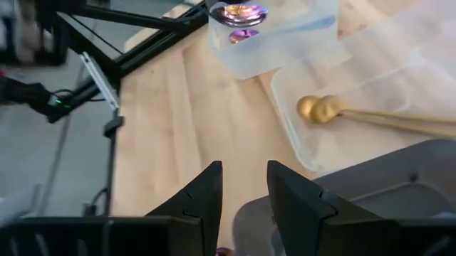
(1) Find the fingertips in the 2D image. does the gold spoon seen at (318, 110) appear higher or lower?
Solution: Higher.
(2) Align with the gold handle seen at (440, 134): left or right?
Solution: Right.
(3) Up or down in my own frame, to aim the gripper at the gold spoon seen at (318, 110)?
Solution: Down.
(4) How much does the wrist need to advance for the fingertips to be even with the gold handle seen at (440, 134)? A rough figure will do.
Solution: 13 cm.
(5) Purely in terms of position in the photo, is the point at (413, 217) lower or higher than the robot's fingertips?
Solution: Lower.
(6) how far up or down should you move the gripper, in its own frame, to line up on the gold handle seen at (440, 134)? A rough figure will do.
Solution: Down 4 cm.
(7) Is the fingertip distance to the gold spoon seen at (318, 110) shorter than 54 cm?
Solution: Yes.
